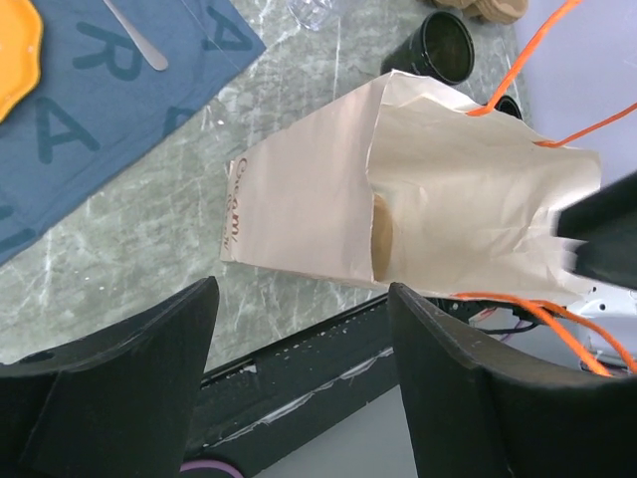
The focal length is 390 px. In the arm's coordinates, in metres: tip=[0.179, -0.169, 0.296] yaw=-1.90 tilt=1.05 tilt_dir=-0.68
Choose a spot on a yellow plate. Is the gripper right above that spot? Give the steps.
Yellow plate: at (21, 22)
Where the gripper would land: (166, 274)
Offset right in the picture ≈ -0.129 m
Offset up in the picture ≈ 0.213 m
Picture right, in the arm's axes = (cos(yaw), sin(yaw)) = (cos(-1.90), sin(-1.90)) = (-0.323, -0.946)
Picture up, in the arm's axes = (-sin(yaw), cos(yaw)) = (0.946, -0.323)
Move = offset right × picture right + offset up × picture up = -0.129 × (-0.323, -0.946) + 0.213 × (0.946, -0.323) = (0.243, 0.053) m
New position = tip + move = (0.179, -0.169) + (0.243, 0.053) = (0.422, -0.116) m
Length of the move = √(0.243² + 0.053²) = 0.249 m
Lined up (within 0.02 m)? 0.249 ≥ 0.02, so no
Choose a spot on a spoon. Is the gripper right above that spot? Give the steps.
Spoon: at (151, 54)
Where the gripper would land: (166, 274)
Offset right in the picture ≈ -0.025 m
Offset up in the picture ≈ 0.222 m
Picture right, in the arm's axes = (cos(yaw), sin(yaw)) = (cos(-1.90), sin(-1.90)) = (-0.323, -0.946)
Picture up, in the arm's axes = (-sin(yaw), cos(yaw)) = (0.946, -0.323)
Move = offset right × picture right + offset up × picture up = -0.025 × (-0.323, -0.946) + 0.222 × (0.946, -0.323) = (0.218, -0.048) m
New position = tip + move = (0.179, -0.169) + (0.218, -0.048) = (0.397, -0.217) m
Length of the move = √(0.218² + (-0.048)²) = 0.223 m
Lined up (within 0.02 m)? 0.223 ≥ 0.02, so no
